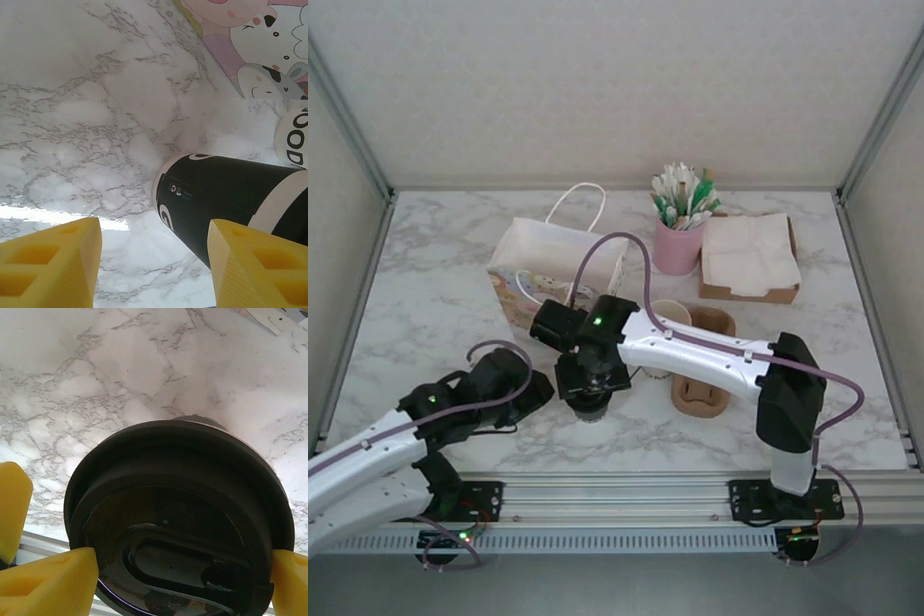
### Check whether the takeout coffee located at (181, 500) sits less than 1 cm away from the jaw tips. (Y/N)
N

